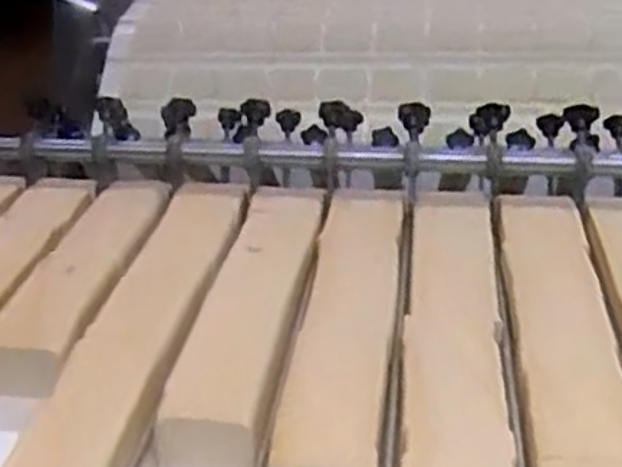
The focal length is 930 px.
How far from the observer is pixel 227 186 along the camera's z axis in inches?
42.85

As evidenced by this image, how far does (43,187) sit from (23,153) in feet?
0.174

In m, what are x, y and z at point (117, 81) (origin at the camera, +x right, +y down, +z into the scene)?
(-0.355, -0.279, 1.682)

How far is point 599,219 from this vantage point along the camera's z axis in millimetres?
983

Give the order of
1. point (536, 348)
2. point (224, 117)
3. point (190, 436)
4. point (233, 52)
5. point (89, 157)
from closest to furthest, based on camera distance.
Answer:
point (190, 436) < point (536, 348) < point (89, 157) < point (224, 117) < point (233, 52)

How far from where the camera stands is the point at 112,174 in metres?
1.113

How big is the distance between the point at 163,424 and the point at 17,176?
0.501 meters

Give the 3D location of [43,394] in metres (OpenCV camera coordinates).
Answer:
(-0.233, 0.141, 0.804)

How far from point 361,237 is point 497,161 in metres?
0.194

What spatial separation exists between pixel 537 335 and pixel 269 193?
0.363 meters

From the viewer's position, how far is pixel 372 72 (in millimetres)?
1562

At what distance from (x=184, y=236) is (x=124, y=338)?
0.170 metres

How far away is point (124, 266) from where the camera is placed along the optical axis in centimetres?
90.7

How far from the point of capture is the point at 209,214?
987mm

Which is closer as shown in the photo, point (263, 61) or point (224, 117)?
point (224, 117)

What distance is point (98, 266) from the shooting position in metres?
0.919

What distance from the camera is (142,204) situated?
1021mm

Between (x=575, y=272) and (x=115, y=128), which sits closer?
(x=575, y=272)

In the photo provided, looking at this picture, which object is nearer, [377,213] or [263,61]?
[377,213]

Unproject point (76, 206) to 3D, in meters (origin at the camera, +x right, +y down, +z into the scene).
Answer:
(-0.264, -0.031, 1.035)

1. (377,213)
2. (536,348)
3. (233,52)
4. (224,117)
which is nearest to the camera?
(536,348)

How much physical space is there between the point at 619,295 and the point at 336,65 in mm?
831

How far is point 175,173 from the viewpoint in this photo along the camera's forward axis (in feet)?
3.651
